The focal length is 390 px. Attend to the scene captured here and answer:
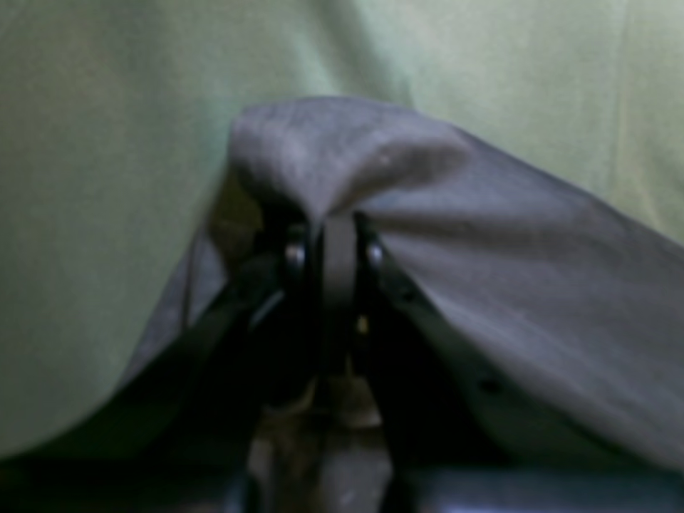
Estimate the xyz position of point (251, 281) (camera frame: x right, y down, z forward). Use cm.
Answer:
(-2.2, 0.6, 9.1)

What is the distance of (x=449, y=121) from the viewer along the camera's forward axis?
16.6cm

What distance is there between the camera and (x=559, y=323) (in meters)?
0.153

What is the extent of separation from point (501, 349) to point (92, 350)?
0.144 m

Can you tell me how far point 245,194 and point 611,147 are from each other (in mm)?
162

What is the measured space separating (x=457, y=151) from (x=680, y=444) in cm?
13.9

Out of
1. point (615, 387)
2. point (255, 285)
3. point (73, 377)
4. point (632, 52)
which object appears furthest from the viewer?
point (632, 52)

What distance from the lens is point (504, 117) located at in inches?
6.83

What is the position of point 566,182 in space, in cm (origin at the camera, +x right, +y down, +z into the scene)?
(9.4, -3.1, 16.7)

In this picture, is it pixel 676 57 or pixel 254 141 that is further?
pixel 676 57

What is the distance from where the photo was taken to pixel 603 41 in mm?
193

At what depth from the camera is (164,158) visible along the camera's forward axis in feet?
0.475

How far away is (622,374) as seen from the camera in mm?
153

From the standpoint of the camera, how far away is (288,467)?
118 millimetres

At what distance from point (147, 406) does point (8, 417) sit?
0.102 meters

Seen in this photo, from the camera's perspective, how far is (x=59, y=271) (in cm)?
12.9

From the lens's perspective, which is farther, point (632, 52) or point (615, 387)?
point (632, 52)

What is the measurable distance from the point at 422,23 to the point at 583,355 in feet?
0.515

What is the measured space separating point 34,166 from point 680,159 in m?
0.273

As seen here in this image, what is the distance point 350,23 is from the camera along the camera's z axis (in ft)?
0.566

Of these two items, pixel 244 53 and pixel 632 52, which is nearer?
pixel 244 53

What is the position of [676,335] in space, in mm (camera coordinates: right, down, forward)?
(132, 31, 158)

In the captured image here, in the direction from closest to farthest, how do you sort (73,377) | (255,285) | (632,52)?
(255,285) < (73,377) < (632,52)
